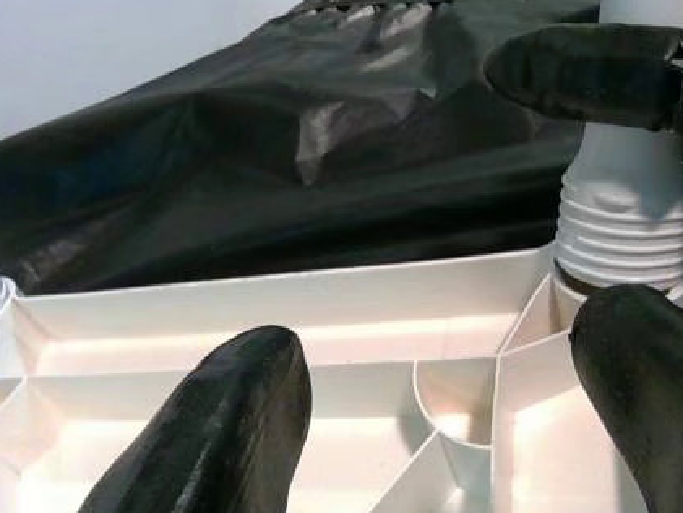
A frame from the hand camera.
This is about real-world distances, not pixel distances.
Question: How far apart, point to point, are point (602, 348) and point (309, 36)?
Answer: 45.2 cm

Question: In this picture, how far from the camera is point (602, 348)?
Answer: 9.0 cm

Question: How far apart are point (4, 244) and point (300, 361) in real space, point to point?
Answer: 32.9 cm

